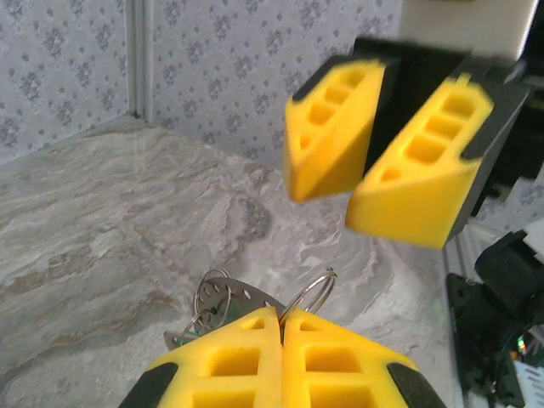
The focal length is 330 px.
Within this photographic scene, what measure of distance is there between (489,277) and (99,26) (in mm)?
789

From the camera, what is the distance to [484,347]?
423 millimetres

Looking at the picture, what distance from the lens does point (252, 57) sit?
2.283ft

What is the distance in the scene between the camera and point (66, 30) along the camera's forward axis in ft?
1.93

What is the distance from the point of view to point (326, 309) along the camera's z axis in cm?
43.6

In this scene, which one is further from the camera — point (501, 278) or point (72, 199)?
point (72, 199)

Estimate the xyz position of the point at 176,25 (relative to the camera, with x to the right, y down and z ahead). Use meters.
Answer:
(-0.215, -0.386, 0.711)

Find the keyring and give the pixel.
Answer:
[229, 297]

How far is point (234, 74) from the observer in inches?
28.63

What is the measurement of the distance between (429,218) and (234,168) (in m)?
0.59

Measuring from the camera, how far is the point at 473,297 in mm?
448

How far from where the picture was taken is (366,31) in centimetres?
60.5

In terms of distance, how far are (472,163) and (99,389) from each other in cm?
35.4

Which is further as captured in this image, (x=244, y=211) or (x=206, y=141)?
(x=206, y=141)

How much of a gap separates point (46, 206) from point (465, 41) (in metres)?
0.54

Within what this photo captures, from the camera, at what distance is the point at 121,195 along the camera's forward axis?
21.01 inches

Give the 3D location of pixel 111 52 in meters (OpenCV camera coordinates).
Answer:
(-0.349, -0.323, 0.701)

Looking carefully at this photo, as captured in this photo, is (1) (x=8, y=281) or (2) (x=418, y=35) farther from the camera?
(1) (x=8, y=281)
